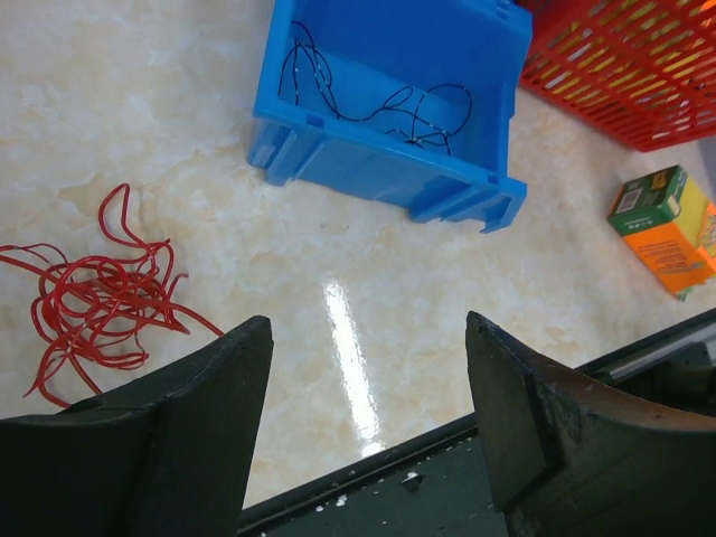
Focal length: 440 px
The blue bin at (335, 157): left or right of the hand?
Left.
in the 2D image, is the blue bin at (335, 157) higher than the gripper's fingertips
Yes.
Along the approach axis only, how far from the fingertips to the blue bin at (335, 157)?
0.177 meters.
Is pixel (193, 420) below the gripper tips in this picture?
Yes.
